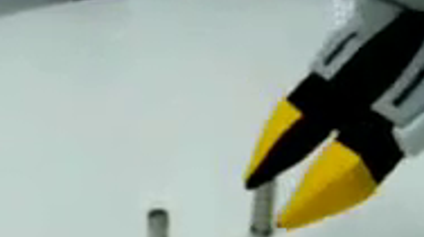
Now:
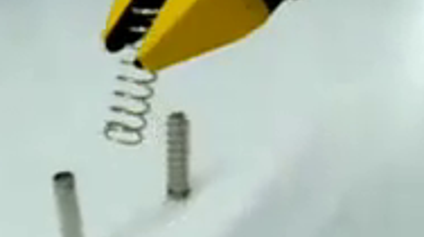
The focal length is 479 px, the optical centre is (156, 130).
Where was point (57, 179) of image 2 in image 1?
[151, 216]
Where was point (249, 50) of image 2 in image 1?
hidden
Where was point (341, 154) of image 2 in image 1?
[418, 201]
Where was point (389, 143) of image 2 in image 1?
out of view
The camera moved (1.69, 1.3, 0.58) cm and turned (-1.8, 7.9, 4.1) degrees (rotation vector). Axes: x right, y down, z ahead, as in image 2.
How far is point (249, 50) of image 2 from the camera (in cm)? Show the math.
Same point in image 1: hidden, so can't triangulate
Depth ~ 61.3 cm
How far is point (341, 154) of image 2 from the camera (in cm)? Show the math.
Same point in image 1: (418, 201)
Lens distortion: too large to triangulate
Depth ~ 36.0 cm
